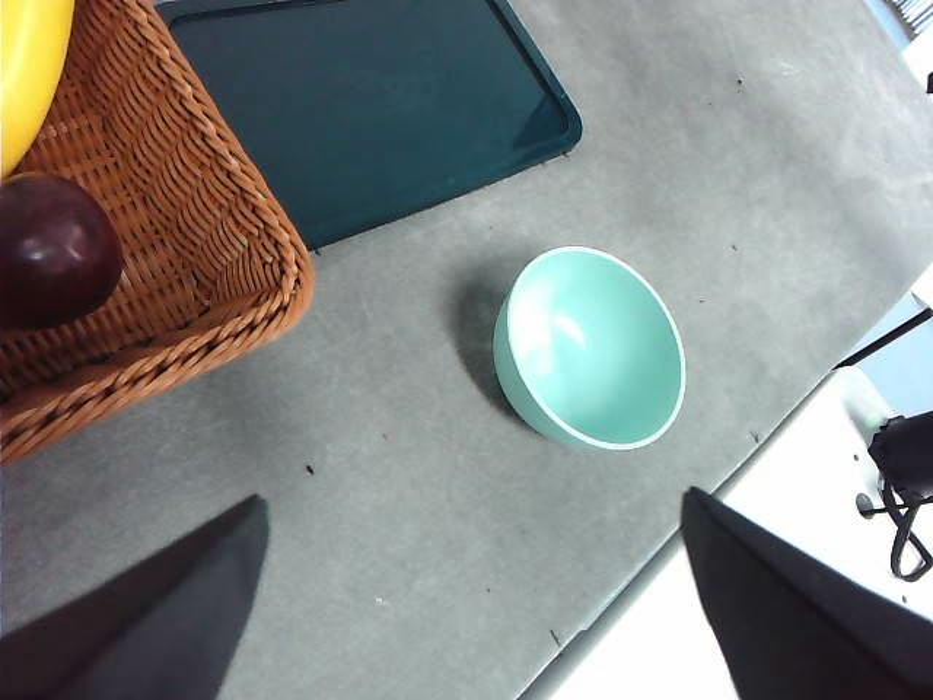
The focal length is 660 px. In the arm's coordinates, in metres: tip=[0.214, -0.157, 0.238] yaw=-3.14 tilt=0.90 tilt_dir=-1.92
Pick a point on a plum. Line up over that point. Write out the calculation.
Plum: at (53, 250)
Spot straight below the gripper: (291, 615)
Offset right in the picture ≈ -0.113 m
Offset up in the picture ≈ 0.114 m
Picture right, in the arm's axes = (cos(yaw), sin(yaw)) = (cos(-3.14), sin(-3.14)) = (-1.000, -0.002)
Picture up, in the arm's axes = (-sin(yaw), cos(yaw)) = (0.002, -1.000)
Move = offset right × picture right + offset up × picture up = -0.113 × (-1.000, -0.002) + 0.114 × (0.002, -1.000) = (0.113, -0.114) m
Goal = tip + move = (0.214, -0.157) + (0.113, -0.114) = (0.327, -0.271) m
Distance to move = √(0.113² + (-0.114)²) = 0.161 m
Already lined up (within 0.02 m)? 0.161 ≥ 0.02, so no
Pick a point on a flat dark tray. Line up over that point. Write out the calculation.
Flat dark tray: at (365, 102)
Spot straight below the gripper: (291, 615)
Offset right in the picture ≈ 0.006 m
Offset up in the picture ≈ 0.300 m
Picture right, in the arm's axes = (cos(yaw), sin(yaw)) = (cos(-3.14), sin(-3.14)) = (-1.000, -0.002)
Picture up, in the arm's axes = (-sin(yaw), cos(yaw)) = (0.002, -1.000)
Move = offset right × picture right + offset up × picture up = 0.006 × (-1.000, -0.002) + 0.300 × (0.002, -1.000) = (-0.005, -0.300) m
Goal = tip + move = (0.214, -0.157) + (-0.005, -0.300) = (0.209, -0.457) m
Distance to move = √((-0.005)² + (-0.300)²) = 0.300 m
Already lined up (within 0.02 m)? 0.300 ≥ 0.02, so no
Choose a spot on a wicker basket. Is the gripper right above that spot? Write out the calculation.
Wicker basket: at (206, 247)
Spot straight below the gripper: (291, 615)
Offset right in the picture ≈ -0.065 m
Offset up in the picture ≈ 0.158 m
Picture right, in the arm's axes = (cos(yaw), sin(yaw)) = (cos(-3.14), sin(-3.14)) = (-1.000, -0.002)
Picture up, in the arm's axes = (-sin(yaw), cos(yaw)) = (0.002, -1.000)
Move = offset right × picture right + offset up × picture up = -0.065 × (-1.000, -0.002) + 0.158 × (0.002, -1.000) = (0.065, -0.158) m
Goal = tip + move = (0.214, -0.157) + (0.065, -0.158) = (0.279, -0.315) m
Distance to move = √(0.065² + (-0.158)²) = 0.171 m
Lined up (within 0.02 m)? 0.171 ≥ 0.02, so no
